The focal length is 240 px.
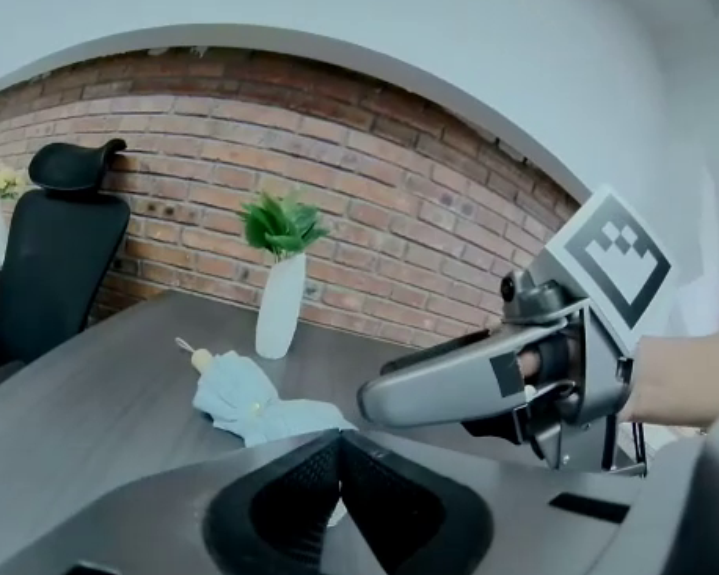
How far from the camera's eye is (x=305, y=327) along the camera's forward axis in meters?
0.618

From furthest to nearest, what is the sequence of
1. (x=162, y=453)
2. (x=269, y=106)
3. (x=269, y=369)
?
(x=269, y=106) > (x=269, y=369) > (x=162, y=453)

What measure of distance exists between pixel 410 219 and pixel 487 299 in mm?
379

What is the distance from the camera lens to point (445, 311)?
0.734 metres

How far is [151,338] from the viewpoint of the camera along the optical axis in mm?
335

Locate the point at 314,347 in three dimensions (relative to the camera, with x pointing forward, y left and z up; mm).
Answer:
(528, 103, -140)

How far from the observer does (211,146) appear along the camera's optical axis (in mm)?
519

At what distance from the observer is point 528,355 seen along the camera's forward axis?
102 mm

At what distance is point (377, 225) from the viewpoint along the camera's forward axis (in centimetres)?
64.0

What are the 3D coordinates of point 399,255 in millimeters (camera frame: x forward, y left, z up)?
(669, -113, 92)

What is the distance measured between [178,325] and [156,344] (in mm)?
89

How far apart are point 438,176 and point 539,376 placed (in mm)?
660

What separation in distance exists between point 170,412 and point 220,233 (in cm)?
48.2

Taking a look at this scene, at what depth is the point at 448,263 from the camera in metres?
0.699

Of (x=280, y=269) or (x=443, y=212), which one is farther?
(x=443, y=212)

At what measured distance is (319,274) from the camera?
2.103 feet

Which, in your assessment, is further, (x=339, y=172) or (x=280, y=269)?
(x=339, y=172)
